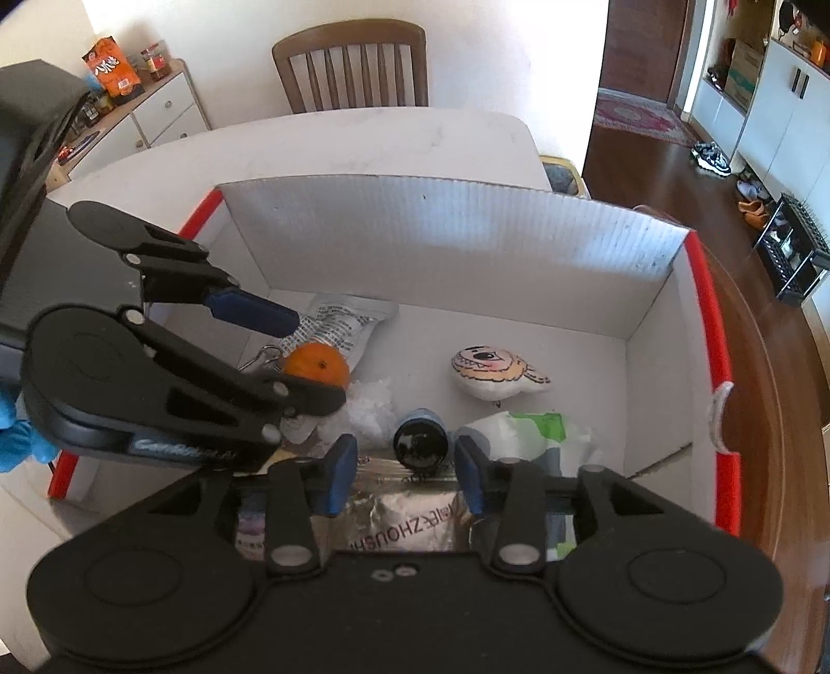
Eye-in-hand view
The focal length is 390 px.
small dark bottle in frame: yes
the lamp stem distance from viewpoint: not in frame
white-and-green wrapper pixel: (535, 431)
